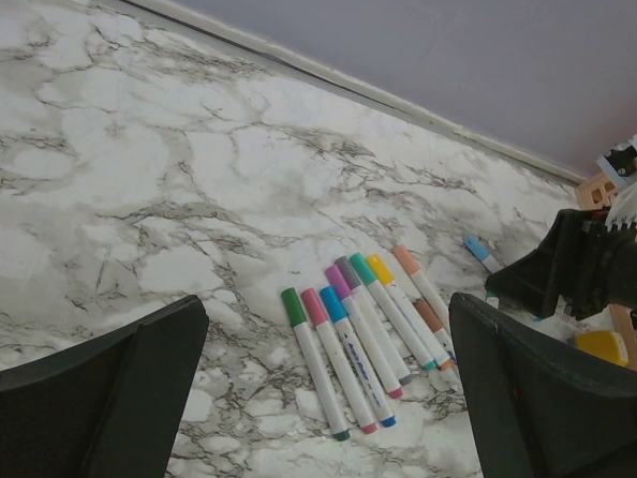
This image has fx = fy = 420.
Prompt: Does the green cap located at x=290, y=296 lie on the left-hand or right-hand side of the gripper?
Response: Left

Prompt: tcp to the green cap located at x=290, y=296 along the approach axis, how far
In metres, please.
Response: Approx. 0.108 m

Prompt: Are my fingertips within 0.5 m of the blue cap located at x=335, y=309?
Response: Yes

